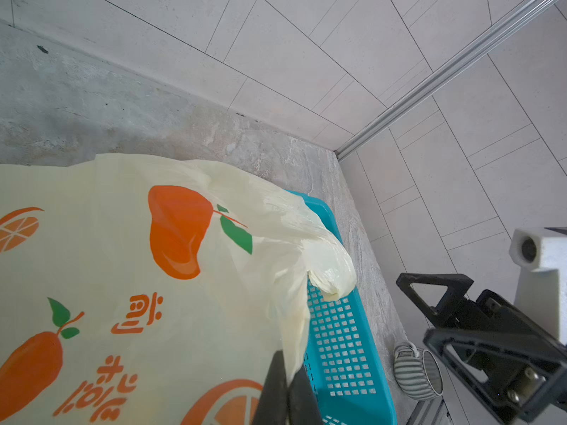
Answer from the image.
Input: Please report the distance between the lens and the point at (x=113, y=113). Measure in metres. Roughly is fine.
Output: 0.35
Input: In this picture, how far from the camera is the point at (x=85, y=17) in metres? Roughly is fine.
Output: 0.35
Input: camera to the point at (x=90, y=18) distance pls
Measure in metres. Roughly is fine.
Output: 0.35
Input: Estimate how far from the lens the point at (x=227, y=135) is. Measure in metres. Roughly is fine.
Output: 0.49
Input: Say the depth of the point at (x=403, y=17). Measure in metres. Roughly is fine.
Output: 0.50
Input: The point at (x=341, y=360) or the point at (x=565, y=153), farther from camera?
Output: point at (x=565, y=153)
